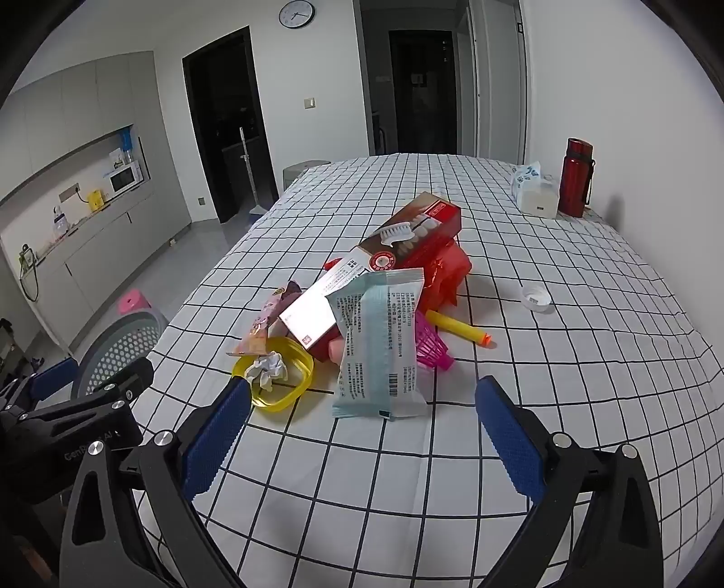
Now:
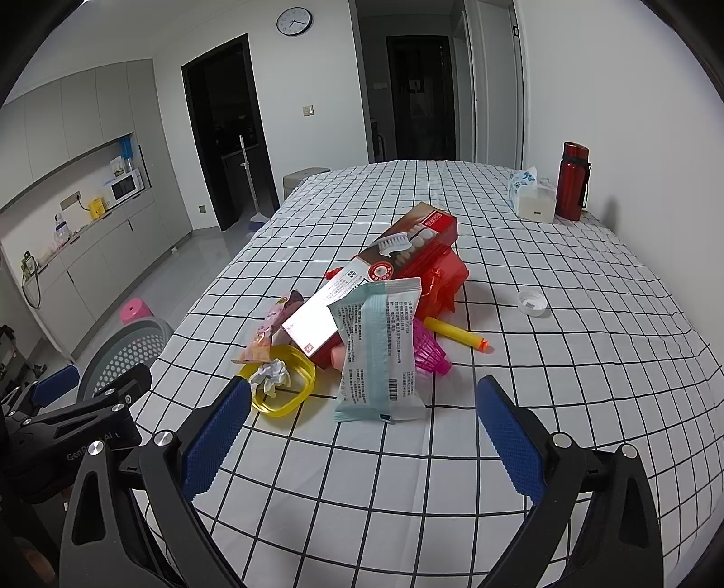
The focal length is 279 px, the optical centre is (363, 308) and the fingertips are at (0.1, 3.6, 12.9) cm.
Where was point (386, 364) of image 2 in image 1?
[387, 358]
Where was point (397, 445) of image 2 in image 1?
[397, 443]
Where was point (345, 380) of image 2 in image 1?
[343, 375]
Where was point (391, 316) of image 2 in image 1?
[392, 308]
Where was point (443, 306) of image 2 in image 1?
[445, 299]
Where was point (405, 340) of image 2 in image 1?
[406, 333]
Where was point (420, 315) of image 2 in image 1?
[422, 307]
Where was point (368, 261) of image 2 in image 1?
[369, 250]
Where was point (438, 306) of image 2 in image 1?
[440, 299]
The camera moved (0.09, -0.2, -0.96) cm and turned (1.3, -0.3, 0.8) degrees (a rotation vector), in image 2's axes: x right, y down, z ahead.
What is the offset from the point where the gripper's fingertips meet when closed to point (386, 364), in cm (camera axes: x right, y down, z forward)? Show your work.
In image 1: (387, 358)
Lens distortion: small
Corrected for the turn = (387, 358) rotated by (-1.3, 0.3, -0.8) degrees = (389, 364)
Disparity in x = 389 - 386 = 3 px, too small to triangulate
Estimated depth ~ 20.3 cm
Right of the camera = (x - centre x) * depth / focal length = (386 - 363) * 20.3 / 279 = 1.7 cm
Down from the camera = (y - centre y) * depth / focal length = (364 - 308) * 20.3 / 279 = 4.1 cm
From the fingertips = (right, down, depth) - fingertips = (1.7, 4.1, 20.3) - (0.1, 3.6, 12.9) = (1.6, 0.5, 7.4) cm
Would the fingertips close on that exact spot? no
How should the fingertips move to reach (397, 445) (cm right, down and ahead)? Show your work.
In image 1: (397, 443)
Lens distortion: small
Corrected for the turn = (397, 443) rotated by (-1.3, 0.3, -0.8) degrees = (401, 450)
Disparity in y = 450 - 445 = 5 px, too small to triangulate
Estimated depth ~ 20.0 cm
Right of the camera ~ 2.7 cm
Down from the camera ~ 10.8 cm
From the fingertips = (right, down, depth) - fingertips = (2.7, 10.8, 20.0) - (0.1, 3.6, 12.9) = (2.6, 7.2, 7.1) cm
Would the fingertips close on that exact spot? no
